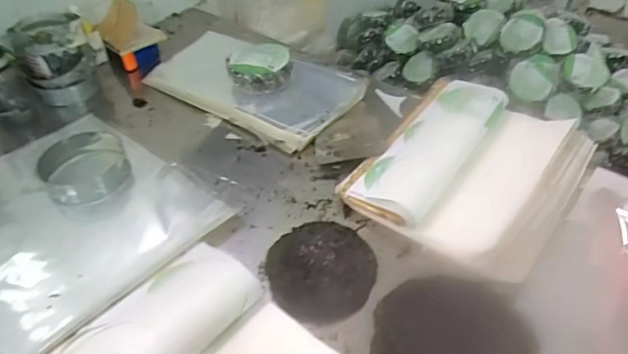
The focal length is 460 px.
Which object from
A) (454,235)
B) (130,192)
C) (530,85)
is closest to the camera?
(454,235)

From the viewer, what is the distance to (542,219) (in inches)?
34.46

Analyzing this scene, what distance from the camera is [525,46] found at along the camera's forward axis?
5.781ft

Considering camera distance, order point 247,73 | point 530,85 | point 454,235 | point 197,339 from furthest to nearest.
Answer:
point 530,85 > point 247,73 > point 454,235 > point 197,339

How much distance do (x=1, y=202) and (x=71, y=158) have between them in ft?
0.877

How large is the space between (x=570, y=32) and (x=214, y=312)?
1.763 metres

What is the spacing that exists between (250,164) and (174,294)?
1.250 ft

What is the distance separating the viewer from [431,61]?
1.956 metres

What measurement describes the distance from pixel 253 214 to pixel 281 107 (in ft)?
1.142

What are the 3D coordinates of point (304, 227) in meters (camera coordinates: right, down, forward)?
(-0.018, 0.099, 0.908)

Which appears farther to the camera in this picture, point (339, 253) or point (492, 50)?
point (492, 50)

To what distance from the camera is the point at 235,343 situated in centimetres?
71.9

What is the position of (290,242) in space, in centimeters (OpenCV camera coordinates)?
(-4.4, 12.3, 87.7)

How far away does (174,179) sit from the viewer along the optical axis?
102.4cm

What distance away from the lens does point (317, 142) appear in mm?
1052

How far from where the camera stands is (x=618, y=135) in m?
1.748

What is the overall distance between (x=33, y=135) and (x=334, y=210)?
848 mm

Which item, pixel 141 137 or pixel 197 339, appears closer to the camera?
pixel 197 339

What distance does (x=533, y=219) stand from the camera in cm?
87.6

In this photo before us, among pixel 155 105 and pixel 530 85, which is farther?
pixel 530 85

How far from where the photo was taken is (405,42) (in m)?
2.040

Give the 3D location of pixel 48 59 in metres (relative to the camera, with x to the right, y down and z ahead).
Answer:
(-0.683, -0.302, 1.198)

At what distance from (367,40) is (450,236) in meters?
1.609
